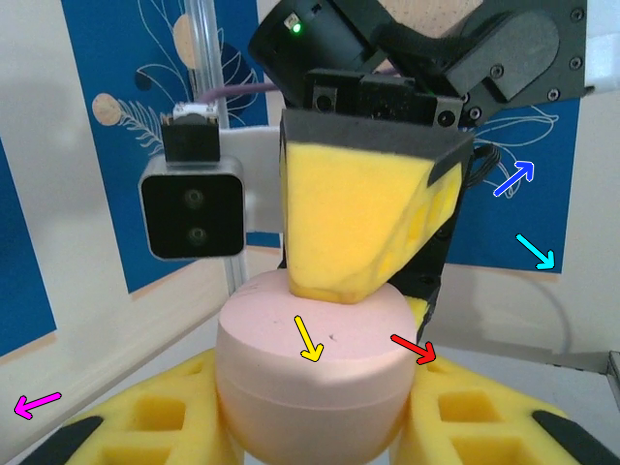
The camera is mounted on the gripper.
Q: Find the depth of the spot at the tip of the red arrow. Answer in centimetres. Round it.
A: 8 cm.
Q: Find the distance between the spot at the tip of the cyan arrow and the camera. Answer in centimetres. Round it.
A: 61 cm.
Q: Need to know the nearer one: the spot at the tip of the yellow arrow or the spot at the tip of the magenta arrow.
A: The spot at the tip of the yellow arrow.
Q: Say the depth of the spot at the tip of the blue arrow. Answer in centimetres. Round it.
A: 59 cm.
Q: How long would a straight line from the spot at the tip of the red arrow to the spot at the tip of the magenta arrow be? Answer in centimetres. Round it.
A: 65 cm.
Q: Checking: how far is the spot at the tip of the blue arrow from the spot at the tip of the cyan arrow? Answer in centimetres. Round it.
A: 17 cm.
